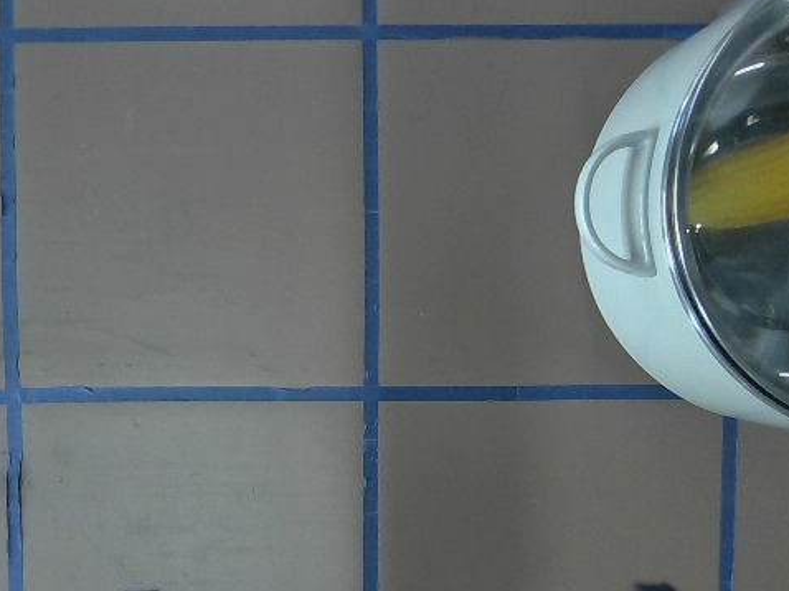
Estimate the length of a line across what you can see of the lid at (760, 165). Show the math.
Actual size ≈ 19.0 cm
Edges: (760, 0), (760, 390)
Size in the image = 390 − 0 = 390 px
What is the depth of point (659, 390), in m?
0.507
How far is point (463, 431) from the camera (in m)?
0.509
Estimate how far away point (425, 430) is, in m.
0.509
